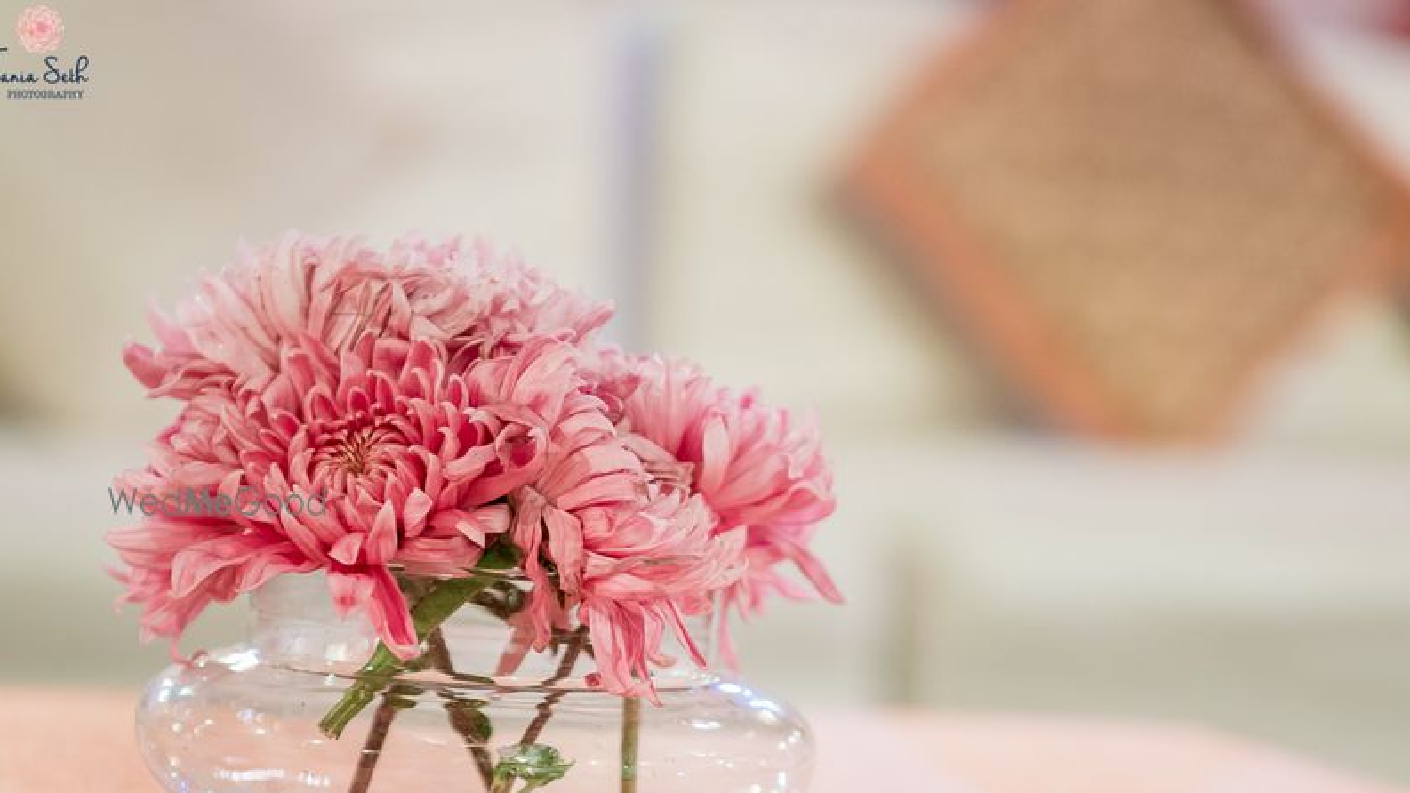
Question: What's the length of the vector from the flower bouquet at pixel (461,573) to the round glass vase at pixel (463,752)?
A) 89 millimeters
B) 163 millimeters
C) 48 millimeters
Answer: C)

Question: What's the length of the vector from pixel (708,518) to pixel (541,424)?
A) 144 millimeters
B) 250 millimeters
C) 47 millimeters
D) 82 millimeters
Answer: C)

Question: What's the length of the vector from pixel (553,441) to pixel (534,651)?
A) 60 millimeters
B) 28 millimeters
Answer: A)

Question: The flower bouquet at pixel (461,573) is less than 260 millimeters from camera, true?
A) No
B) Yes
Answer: A)

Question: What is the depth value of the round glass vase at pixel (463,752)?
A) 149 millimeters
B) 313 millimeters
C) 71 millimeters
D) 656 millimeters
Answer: D)

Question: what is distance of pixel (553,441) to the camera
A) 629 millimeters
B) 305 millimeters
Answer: A)

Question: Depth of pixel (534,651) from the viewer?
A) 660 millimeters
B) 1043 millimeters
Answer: A)

